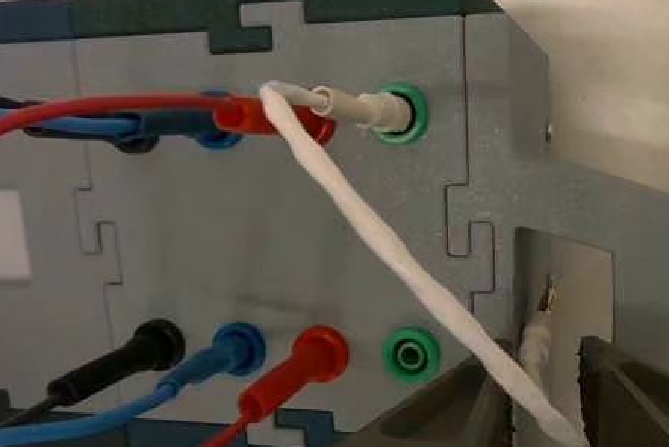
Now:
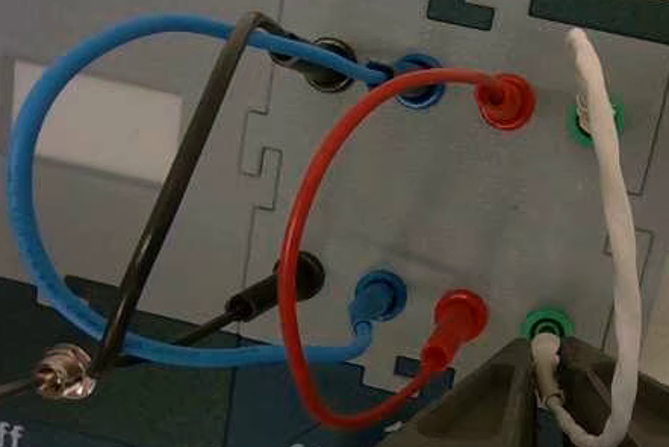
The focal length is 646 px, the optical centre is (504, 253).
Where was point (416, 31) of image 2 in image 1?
[205, 69]
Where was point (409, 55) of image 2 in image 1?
[200, 95]
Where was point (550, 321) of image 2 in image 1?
[409, 342]
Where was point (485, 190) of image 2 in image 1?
[310, 216]
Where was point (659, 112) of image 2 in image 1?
[462, 90]
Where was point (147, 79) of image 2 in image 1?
out of view
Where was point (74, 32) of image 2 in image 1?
out of view
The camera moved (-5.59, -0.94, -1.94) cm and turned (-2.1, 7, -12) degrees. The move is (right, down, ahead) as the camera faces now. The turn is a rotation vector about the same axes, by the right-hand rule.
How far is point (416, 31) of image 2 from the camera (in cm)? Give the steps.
Match in image 1: (205, 69)
Lens distortion: small
Without the rotation = (205, 69) rotated by (2.1, -7, 12) degrees = (151, -41)
Parallax in x = 151 - 416 = -265 px
Pixels from centre = 151 - 504 = -353 px
Depth = (focal length * move right - pixels from centre * move ahead) / parallax = (646 * (-5.59) - (-353) * (-1.94)) / (-265) = (-3611.14 - 684.82) / (-265) = -4295.96 / (-265) = 16.2 cm
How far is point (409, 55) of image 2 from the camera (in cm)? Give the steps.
Match in image 1: (200, 95)
Lens distortion: small
Without the rotation = (200, 95) rotated by (2.1, -7, 12) degrees = (140, -15)
Parallax in x = 140 - 409 = -269 px
Pixels from centre = 140 - 504 = -364 px
Depth = (focal length * move right - pixels from centre * move ahead) / parallax = (646 * (-5.59) - (-364) * (-1.94)) / (-269) = (-3611.14 - 706.16) / (-269) = -4317.3 / (-269) = 16.0 cm
